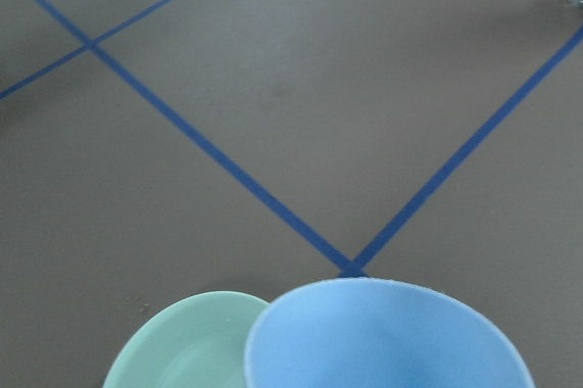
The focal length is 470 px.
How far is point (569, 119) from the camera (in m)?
0.434
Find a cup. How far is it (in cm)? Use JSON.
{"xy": [357, 348], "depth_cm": 18.4}
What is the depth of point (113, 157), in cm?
44.1
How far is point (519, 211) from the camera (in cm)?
37.7
